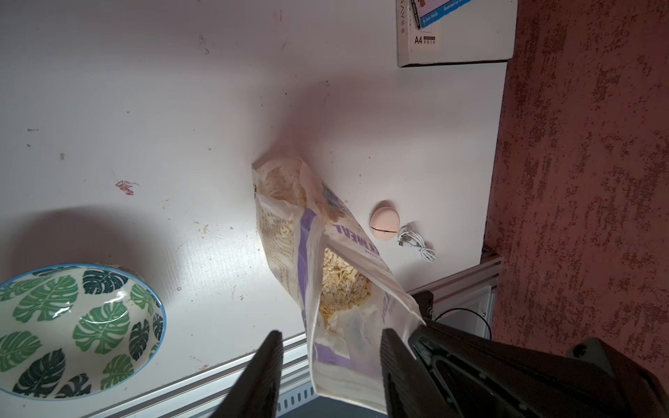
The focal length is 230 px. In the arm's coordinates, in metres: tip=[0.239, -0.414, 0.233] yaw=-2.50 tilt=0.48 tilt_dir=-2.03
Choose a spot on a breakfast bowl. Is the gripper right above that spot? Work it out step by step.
Breakfast bowl: pixel (71, 325)
Spot straight below the gripper: (309, 301)
Gap right in the image ≈ -0.183 m
Gap up in the image ≈ -0.088 m
Image right, in the arm's axes = (cos(yaw), sin(yaw)) = (cos(-2.50), sin(-2.50)) = (-0.801, -0.598)
Image up, in the arm's axes = (-sin(yaw), cos(yaw)) = (0.598, -0.801)
Move = gap right × image right + gap up × image up = -0.183 × (-0.801, -0.598) + (-0.088) × (0.598, -0.801) = (0.094, 0.180) m
New position = tip + move = (0.239, -0.414) + (0.094, 0.180) = (0.333, -0.234) m
Length of the move = √(0.094² + 0.180²) = 0.203 m
Lined up (within 0.02 m)? 0.203 ≥ 0.02, so no
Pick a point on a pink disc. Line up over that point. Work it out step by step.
Pink disc: pixel (384, 224)
Spot straight below the gripper: (309, 301)
Gap right in the image ≈ 0.180 m
Gap up in the image ≈ -0.041 m (measured parallel to the ground, though from here the point appears above the landing spot)
Image right, in the arm's axes = (cos(yaw), sin(yaw)) = (cos(-2.50), sin(-2.50)) = (-0.801, -0.598)
Image up, in the arm's axes = (-sin(yaw), cos(yaw)) = (0.598, -0.801)
Move = gap right × image right + gap up × image up = 0.180 × (-0.801, -0.598) + (-0.041) × (0.598, -0.801) = (-0.169, -0.075) m
New position = tip + move = (0.239, -0.414) + (-0.169, -0.075) = (0.070, -0.489) m
Length of the move = √((-0.169)² + (-0.075)²) = 0.185 m
Already lined up (within 0.02 m)? 0.185 ≥ 0.02, so no
